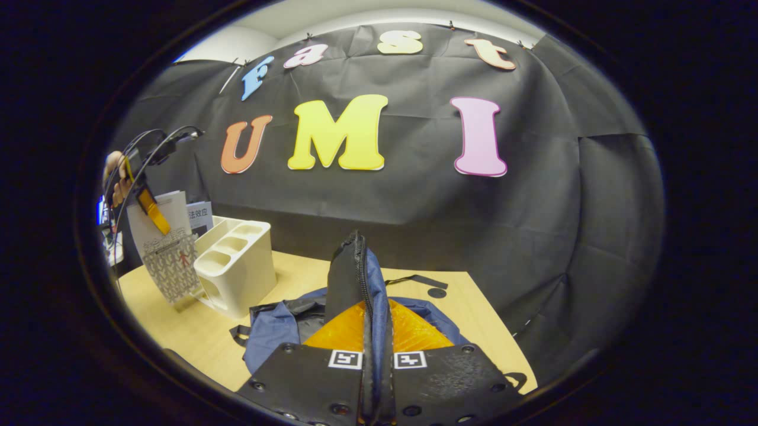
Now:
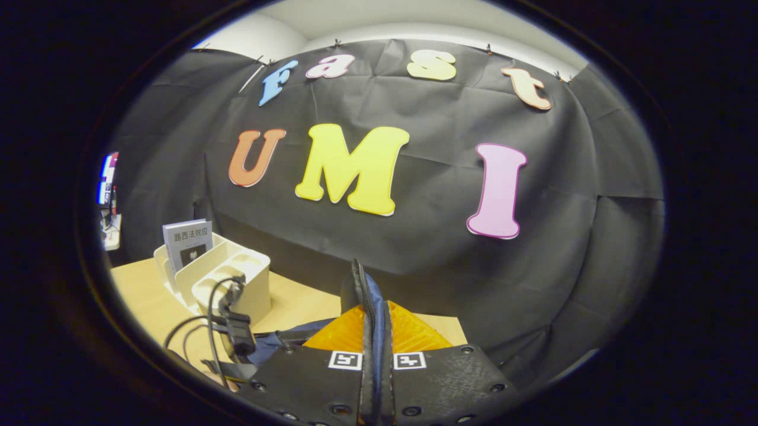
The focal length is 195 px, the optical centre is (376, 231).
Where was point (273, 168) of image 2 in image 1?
[264, 150]
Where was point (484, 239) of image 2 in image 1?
[474, 179]
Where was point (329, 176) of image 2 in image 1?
[318, 144]
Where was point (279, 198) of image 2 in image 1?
[272, 175]
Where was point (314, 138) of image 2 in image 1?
[300, 115]
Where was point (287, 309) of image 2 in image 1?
[293, 281]
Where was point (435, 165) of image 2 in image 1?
[416, 120]
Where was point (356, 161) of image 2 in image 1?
[342, 127]
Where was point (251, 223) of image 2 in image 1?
[249, 204]
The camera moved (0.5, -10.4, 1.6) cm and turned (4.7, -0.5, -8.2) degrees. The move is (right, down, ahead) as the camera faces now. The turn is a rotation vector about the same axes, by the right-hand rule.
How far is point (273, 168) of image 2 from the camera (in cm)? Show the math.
In image 1: (264, 150)
Lens distortion: too large to triangulate
Depth by eye ≈ 61.9 cm
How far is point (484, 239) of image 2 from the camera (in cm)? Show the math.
In image 1: (474, 179)
Lens distortion: too large to triangulate
Depth by eye ≈ 48.6 cm
